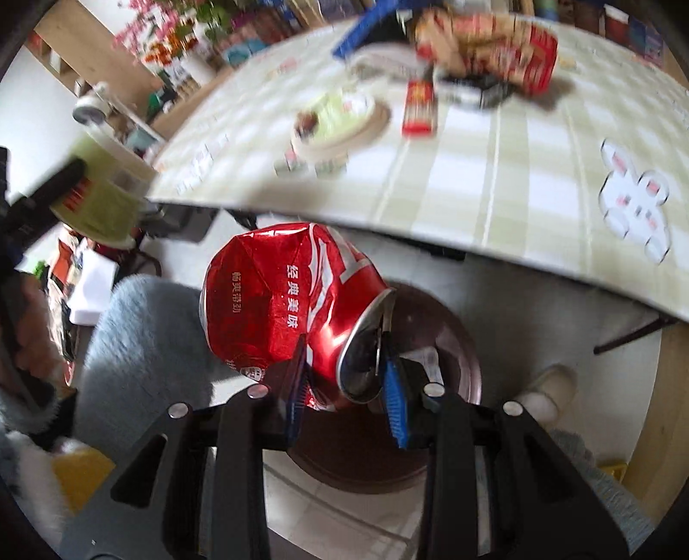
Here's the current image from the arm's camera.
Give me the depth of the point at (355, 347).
About 9.4 cm from the camera.
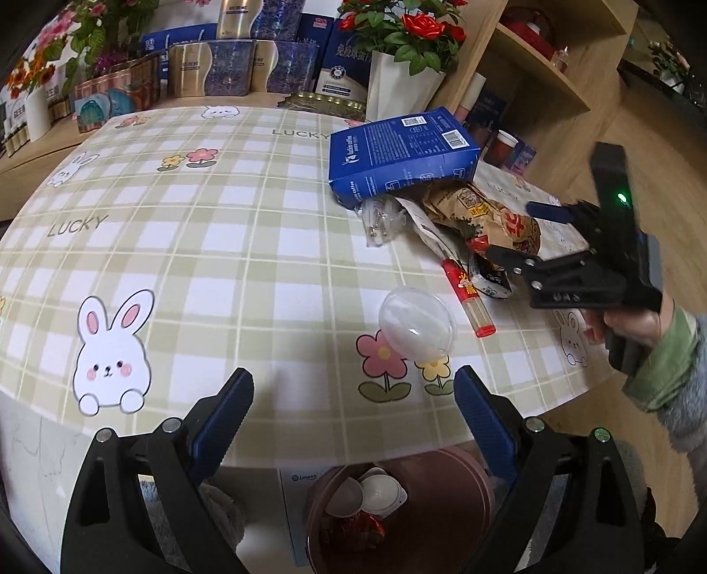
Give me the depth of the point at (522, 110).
About 67.2 cm from the camera.
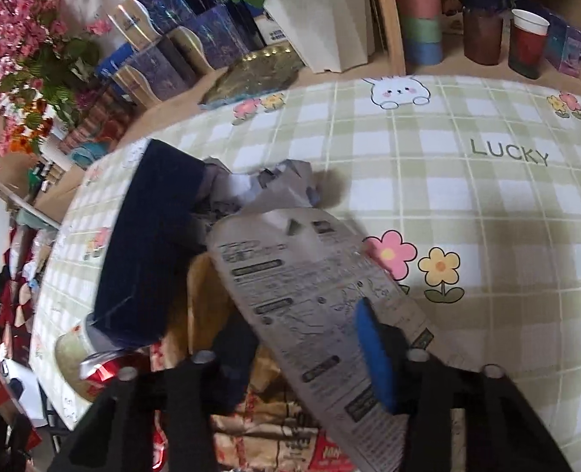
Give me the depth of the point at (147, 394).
About 6.4 cm from the camera.
